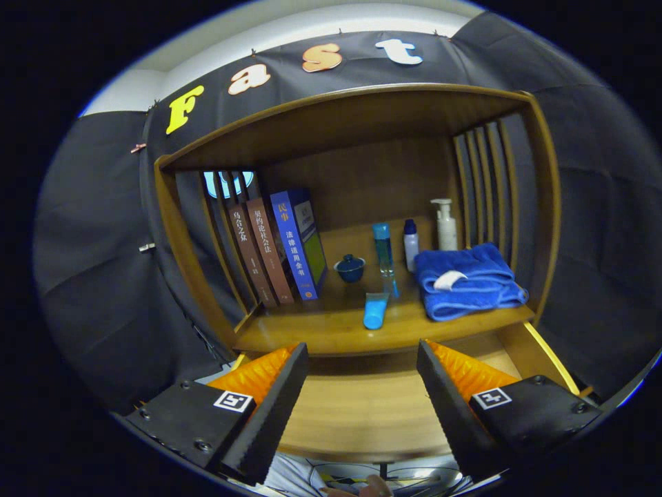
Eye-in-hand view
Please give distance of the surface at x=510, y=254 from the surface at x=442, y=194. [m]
0.290 m or so.

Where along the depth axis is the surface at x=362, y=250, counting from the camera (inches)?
24.6 in.

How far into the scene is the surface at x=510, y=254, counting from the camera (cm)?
About 31.2 cm from the camera.

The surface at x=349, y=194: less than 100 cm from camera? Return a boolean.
True

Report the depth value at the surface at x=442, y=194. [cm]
Roughly 53.7 cm.

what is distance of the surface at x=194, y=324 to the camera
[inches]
Estimated at 45.0 in.

